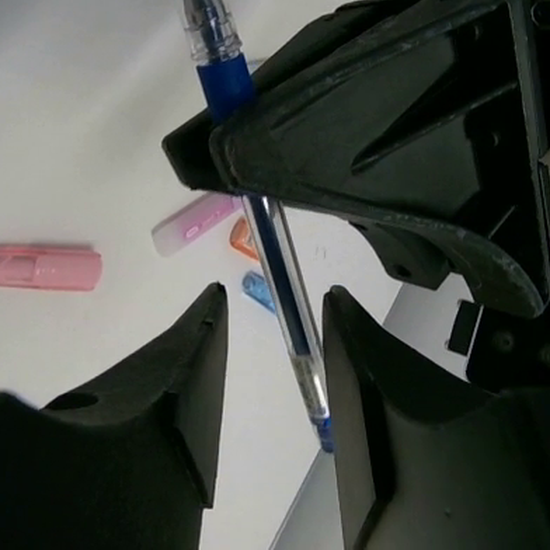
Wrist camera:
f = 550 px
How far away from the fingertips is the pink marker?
Approx. 0.234 m
